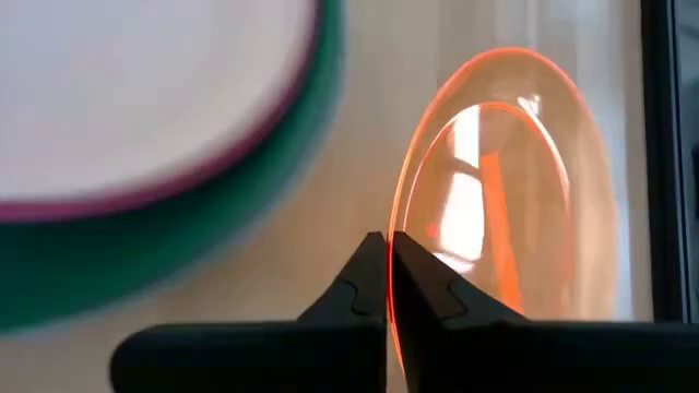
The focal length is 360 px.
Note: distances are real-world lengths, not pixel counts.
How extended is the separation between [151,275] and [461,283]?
107 millimetres

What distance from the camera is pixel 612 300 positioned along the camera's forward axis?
27.7 centimetres

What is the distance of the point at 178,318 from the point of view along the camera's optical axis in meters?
0.144

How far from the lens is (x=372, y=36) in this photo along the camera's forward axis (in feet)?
0.640

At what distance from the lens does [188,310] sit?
5.75 inches

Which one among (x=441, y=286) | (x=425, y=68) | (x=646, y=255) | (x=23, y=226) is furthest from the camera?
(x=646, y=255)

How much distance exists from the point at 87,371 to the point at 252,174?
0.310 feet

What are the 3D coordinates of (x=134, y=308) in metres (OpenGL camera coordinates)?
(-0.082, -0.042, -0.137)

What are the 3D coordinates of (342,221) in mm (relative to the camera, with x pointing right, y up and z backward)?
(-4, -11, -180)

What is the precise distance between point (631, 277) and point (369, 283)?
0.318 meters

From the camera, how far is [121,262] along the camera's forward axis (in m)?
0.121

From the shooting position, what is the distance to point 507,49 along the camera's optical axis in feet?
0.795

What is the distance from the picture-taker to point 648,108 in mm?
326

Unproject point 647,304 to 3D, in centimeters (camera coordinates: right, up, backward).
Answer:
(25.0, -8.8, -29.9)

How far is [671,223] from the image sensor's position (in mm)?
315

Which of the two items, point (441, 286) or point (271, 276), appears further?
point (271, 276)

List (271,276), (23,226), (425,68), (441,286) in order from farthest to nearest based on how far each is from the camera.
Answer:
(425,68)
(271,276)
(23,226)
(441,286)

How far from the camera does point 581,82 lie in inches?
10.95

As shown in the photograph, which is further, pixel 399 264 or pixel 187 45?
pixel 187 45

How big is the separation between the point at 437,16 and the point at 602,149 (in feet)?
0.579

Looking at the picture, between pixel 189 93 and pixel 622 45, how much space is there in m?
0.355

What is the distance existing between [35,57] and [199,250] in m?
0.089

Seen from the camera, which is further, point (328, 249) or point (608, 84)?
point (608, 84)
